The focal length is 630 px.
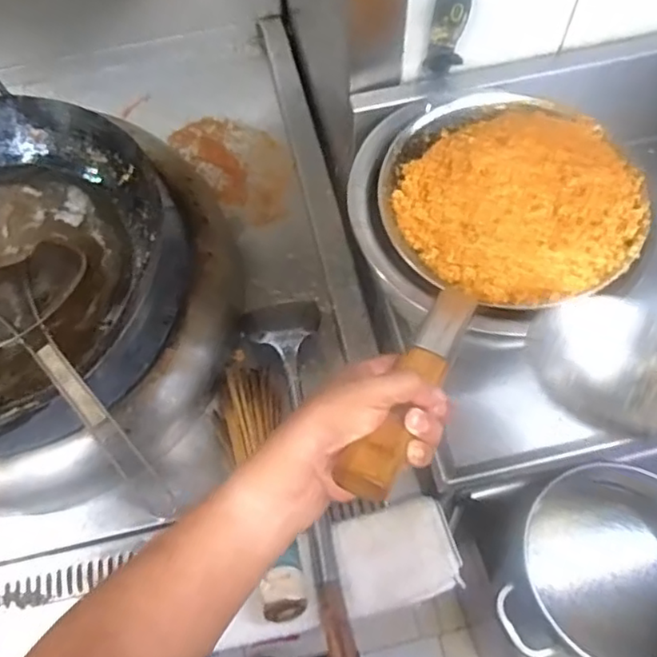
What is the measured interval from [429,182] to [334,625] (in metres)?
0.450

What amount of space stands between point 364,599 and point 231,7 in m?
0.923

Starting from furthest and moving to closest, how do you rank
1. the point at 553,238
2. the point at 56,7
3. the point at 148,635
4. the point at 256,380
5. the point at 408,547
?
the point at 56,7 > the point at 256,380 > the point at 408,547 > the point at 553,238 > the point at 148,635

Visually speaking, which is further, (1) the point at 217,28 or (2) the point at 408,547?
(1) the point at 217,28

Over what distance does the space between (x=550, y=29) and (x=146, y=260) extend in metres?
0.514

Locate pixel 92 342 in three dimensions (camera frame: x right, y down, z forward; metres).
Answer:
(-0.270, 0.015, 0.717)

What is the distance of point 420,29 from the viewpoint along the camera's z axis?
0.643m

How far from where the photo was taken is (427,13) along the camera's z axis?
0.624 metres

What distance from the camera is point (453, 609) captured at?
134.1cm

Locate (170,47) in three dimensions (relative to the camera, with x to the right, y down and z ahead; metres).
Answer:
(-0.267, -0.474, 1.055)

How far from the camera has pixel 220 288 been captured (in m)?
0.844

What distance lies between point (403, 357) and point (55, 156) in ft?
1.850

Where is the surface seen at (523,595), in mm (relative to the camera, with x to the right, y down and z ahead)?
(257, 352, 844)

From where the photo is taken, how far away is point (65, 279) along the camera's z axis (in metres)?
0.708

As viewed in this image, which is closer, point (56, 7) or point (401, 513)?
point (401, 513)

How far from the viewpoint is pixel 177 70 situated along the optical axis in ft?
3.462

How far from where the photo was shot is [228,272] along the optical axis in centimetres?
86.9

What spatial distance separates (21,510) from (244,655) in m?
0.755

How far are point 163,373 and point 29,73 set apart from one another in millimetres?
592

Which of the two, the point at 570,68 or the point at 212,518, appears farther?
the point at 570,68

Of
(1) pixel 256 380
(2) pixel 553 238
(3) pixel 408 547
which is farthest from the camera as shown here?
(1) pixel 256 380

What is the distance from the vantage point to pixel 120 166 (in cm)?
77.5

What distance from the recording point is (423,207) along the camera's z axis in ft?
2.077
